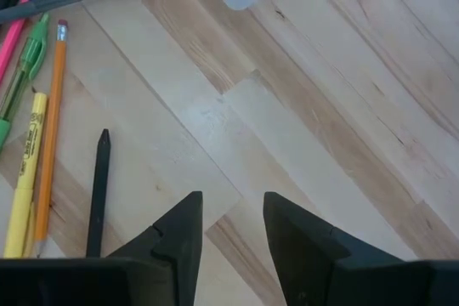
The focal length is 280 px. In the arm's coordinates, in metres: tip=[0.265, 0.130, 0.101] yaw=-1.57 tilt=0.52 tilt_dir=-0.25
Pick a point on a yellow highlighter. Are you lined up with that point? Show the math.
Yellow highlighter: pixel (15, 242)
Going straight down, the gripper lands at: (200, 197)
Offset right in the image ≈ -0.133 m
Offset up in the image ≈ -0.032 m
Image right, in the arm's axes = (cos(yaw), sin(yaw)) = (cos(-1.57), sin(-1.57)) = (0.001, -1.000)
Image up, in the arm's axes = (-sin(yaw), cos(yaw)) = (1.000, 0.001)
Move = offset right × image right + offset up × image up = -0.133 × (0.001, -1.000) + (-0.032) × (1.000, 0.001) = (-0.032, 0.133) m
New position = tip + move = (0.265, 0.130) + (-0.032, 0.133) = (0.233, 0.263) m
Length of the move = √((-0.032)² + 0.133²) = 0.137 m
Lined up (within 0.02 m)? 0.137 ≥ 0.02, so no
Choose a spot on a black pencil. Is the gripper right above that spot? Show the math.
Black pencil: pixel (104, 144)
Going straight down, the gripper lands at: (200, 197)
Offset right in the image ≈ -0.078 m
Offset up in the image ≈ 0.042 m
Image right, in the arm's axes = (cos(yaw), sin(yaw)) = (cos(-1.57), sin(-1.57)) = (0.001, -1.000)
Image up, in the arm's axes = (-sin(yaw), cos(yaw)) = (1.000, 0.001)
Move = offset right × image right + offset up × image up = -0.078 × (0.001, -1.000) + 0.042 × (1.000, 0.001) = (0.042, 0.078) m
New position = tip + move = (0.265, 0.130) + (0.042, 0.078) = (0.307, 0.208) m
Length of the move = √(0.042² + 0.078²) = 0.089 m
Lined up (within 0.02 m)? 0.089 ≥ 0.02, so no
